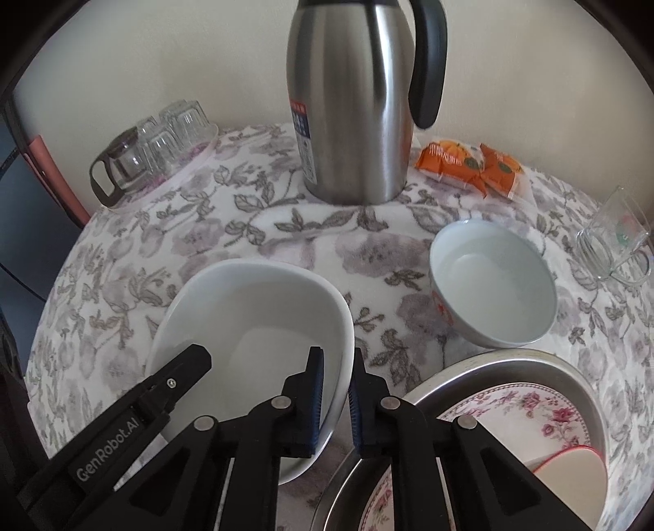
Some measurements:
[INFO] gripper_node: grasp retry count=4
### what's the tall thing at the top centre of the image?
A stainless steel jug with a black handle

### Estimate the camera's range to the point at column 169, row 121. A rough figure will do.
I'd estimate 11 inches.

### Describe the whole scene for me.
A gripper with black jaws reaches over a table covered in a flowered cloth, with a large white bowl right by the left jaw. A smaller bowl and a metal basin holding patterned dishes are on the right. Towards the back are a steel jug, two orange packets and some glassware.

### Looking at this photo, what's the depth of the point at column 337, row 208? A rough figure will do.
That's 10 inches.

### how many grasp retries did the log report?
The log reported 4 grasp retries.

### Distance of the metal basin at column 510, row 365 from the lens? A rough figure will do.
5 inches from the camera.

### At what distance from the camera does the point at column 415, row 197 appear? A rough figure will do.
Somewhere near 10 inches.

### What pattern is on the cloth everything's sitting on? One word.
Floral

